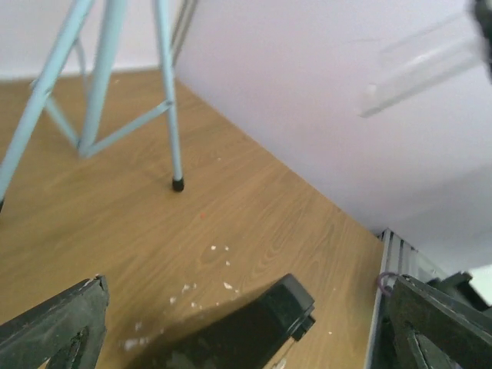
- to point at the metronome seen at (x=239, y=334) how must the gripper move in left right and up down
Options: left 0 cm and down 9 cm | left 0 cm and up 9 cm
- left 0 cm and down 9 cm
- depth from camera for the metronome seen at (x=239, y=334)
Options: 19 cm | 27 cm | 39 cm
- 19 cm
